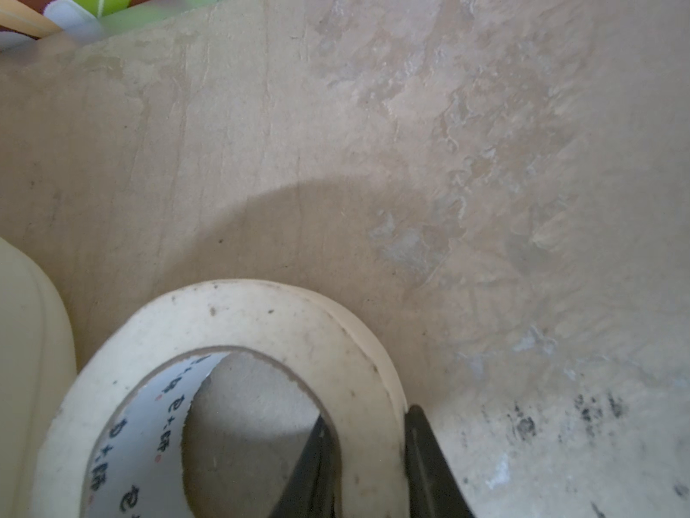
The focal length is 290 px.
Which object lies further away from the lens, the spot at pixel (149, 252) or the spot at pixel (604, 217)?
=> The spot at pixel (149, 252)
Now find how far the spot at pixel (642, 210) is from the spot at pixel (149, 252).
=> 22.2 centimetres
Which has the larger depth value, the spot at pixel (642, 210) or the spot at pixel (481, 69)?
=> The spot at pixel (481, 69)
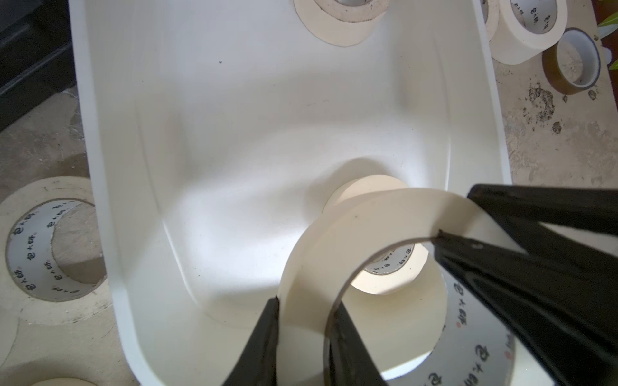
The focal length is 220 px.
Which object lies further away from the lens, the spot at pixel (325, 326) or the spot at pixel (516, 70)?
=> The spot at pixel (516, 70)
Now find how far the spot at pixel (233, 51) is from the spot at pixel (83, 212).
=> 22.1 centimetres
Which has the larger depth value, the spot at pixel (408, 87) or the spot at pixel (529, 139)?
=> The spot at pixel (529, 139)
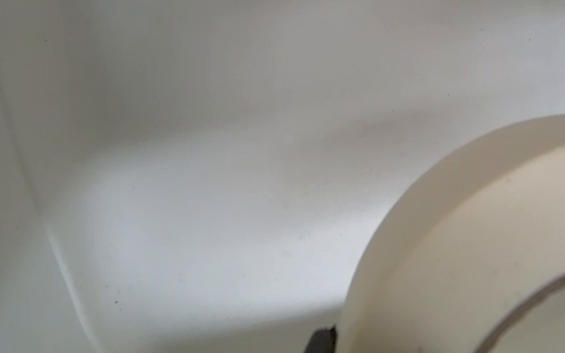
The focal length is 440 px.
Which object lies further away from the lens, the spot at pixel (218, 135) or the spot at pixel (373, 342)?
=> The spot at pixel (218, 135)
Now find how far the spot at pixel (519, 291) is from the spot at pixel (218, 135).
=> 19.6 centimetres
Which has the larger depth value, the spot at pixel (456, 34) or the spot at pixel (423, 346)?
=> The spot at pixel (456, 34)
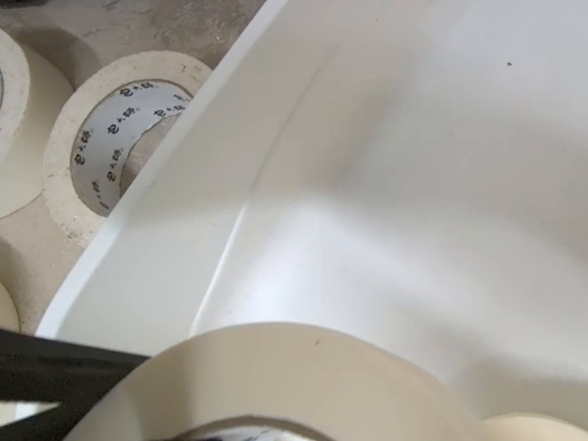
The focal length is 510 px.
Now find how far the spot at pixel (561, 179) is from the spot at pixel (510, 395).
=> 11.5 centimetres
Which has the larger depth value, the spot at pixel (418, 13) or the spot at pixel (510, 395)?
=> The spot at pixel (418, 13)
